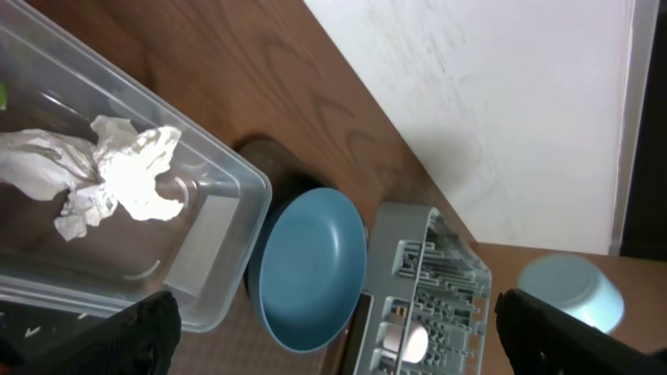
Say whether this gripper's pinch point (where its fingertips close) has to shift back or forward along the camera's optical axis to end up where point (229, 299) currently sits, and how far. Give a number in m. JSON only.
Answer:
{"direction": "forward", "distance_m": 0.168}

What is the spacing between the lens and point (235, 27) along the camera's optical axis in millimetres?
380

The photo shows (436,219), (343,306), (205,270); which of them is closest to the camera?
(205,270)

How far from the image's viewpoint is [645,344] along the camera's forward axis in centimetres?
81.5

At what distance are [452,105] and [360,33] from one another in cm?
20.2

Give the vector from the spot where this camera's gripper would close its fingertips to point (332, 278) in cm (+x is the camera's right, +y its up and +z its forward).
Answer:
(-0.4, -9.9, 40.4)

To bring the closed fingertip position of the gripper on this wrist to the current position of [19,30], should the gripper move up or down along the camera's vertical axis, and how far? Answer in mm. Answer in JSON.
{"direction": "up", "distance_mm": 120}

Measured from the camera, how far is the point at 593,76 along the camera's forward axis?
17.47 inches

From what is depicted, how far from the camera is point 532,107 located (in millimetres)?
525

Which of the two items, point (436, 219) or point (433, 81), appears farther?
point (436, 219)

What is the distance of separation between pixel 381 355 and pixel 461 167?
0.43 meters

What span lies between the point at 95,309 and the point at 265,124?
0.27 meters

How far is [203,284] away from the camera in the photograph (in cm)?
27.3

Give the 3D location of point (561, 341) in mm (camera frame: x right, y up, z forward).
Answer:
(47, -32, 69)

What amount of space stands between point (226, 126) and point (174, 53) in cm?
8.6

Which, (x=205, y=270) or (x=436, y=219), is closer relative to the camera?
(x=205, y=270)

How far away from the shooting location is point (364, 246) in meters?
0.50

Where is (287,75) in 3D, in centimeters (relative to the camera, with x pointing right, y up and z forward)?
(-6.4, 14.9, 44.5)

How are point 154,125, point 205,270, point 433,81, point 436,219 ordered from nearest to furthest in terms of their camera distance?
point 154,125 → point 205,270 → point 433,81 → point 436,219

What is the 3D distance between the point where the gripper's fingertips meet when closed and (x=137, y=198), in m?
0.20

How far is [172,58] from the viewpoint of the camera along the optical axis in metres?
0.33

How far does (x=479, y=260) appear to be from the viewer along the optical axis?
2.699 feet

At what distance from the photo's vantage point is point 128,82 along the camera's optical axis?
206 millimetres

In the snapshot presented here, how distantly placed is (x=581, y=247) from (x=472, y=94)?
2.330 feet

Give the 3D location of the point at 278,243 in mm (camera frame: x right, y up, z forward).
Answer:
(-73, -70, 431)

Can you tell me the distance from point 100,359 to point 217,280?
218 mm

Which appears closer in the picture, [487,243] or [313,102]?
[313,102]
